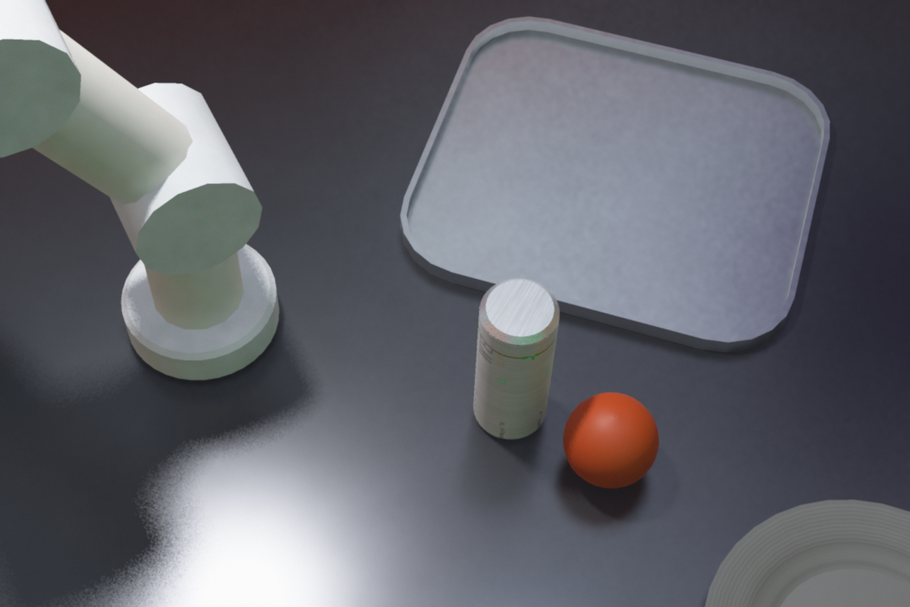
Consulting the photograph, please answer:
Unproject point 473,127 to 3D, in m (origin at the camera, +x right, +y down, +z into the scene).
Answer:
(0.016, -0.147, 1.237)

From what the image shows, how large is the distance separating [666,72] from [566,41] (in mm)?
92

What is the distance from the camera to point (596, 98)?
1258 mm

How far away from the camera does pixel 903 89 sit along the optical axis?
1.275 meters

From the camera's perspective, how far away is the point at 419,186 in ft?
3.937

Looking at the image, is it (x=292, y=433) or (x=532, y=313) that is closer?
(x=532, y=313)

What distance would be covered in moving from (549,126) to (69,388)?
0.444 m

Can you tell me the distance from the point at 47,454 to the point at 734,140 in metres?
0.603

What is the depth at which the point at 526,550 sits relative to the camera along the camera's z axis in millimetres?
1025

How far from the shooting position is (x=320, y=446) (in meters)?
1.068

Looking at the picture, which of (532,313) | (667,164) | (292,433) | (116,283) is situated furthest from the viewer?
(667,164)

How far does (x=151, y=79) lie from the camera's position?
49.75 inches

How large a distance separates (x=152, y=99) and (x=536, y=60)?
417 mm

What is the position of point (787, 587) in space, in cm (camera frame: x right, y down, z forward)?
(22.6, 19.3, 100.8)

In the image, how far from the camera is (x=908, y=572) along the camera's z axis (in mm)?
1014

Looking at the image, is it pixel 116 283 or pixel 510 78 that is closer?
pixel 116 283

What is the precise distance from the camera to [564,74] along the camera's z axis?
127.2 cm

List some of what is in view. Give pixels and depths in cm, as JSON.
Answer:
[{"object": "ball", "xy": [611, 440], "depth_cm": 100.4}, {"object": "tray", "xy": [621, 182], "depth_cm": 120.7}]
